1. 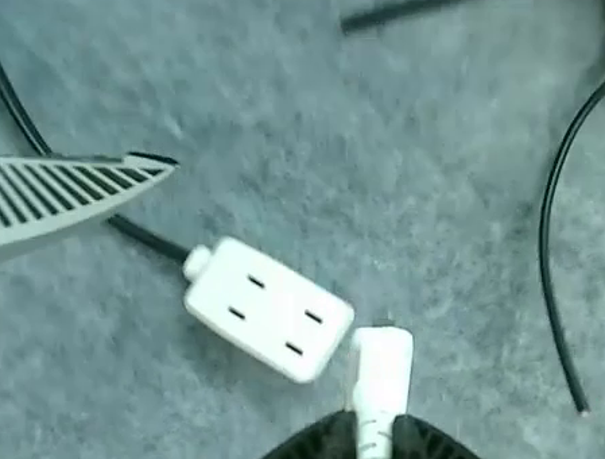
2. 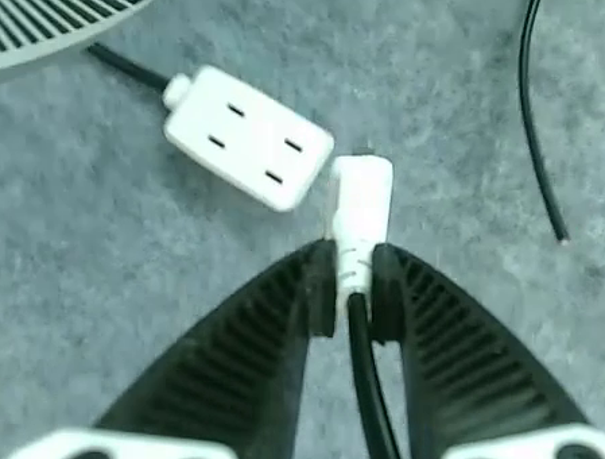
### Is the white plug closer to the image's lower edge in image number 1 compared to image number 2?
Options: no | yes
yes

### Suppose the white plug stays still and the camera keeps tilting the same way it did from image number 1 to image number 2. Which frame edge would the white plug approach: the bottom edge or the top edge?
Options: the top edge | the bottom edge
the top edge

